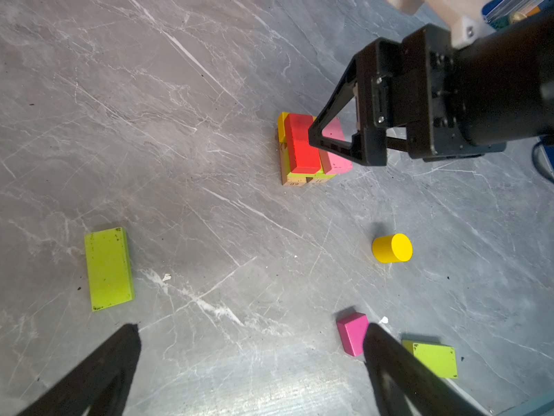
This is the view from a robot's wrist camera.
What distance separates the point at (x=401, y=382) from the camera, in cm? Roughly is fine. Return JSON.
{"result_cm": 8}
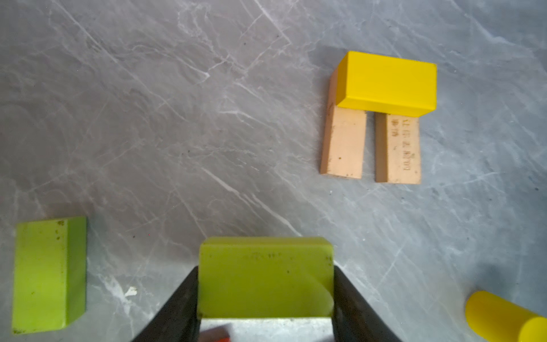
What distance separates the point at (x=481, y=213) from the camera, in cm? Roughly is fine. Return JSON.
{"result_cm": 15}
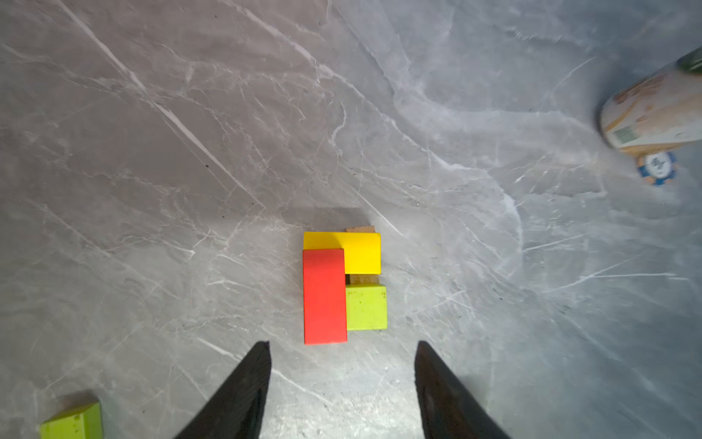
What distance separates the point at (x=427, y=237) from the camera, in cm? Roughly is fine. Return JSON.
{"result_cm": 23}
